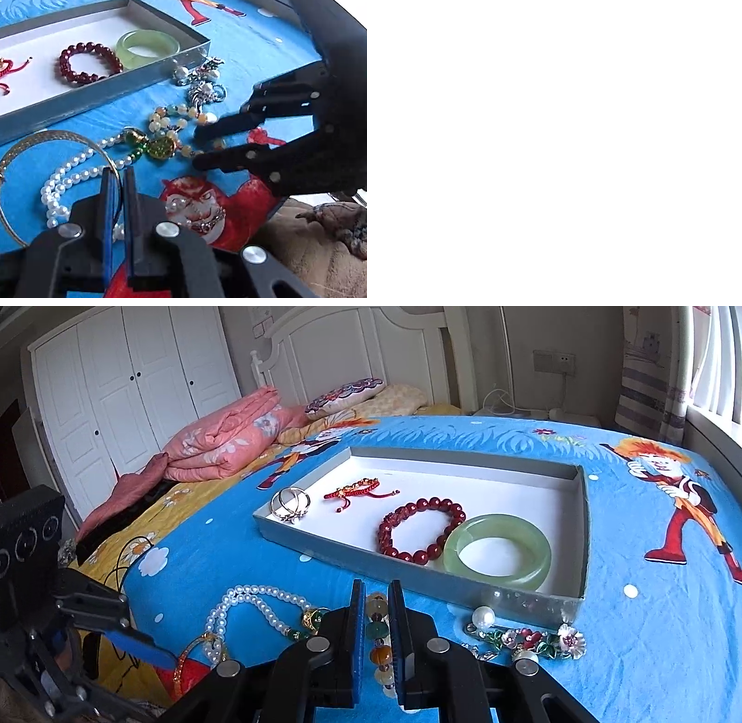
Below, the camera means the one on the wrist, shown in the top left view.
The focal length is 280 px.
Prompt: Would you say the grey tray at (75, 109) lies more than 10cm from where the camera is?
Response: yes

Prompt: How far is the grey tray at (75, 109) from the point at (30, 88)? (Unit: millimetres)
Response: 64mm

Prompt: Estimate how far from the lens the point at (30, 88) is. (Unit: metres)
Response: 0.249m

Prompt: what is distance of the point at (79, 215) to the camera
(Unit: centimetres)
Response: 8.9cm

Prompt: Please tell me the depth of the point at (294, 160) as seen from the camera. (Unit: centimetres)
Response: 17.9cm

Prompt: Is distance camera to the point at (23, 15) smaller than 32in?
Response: yes

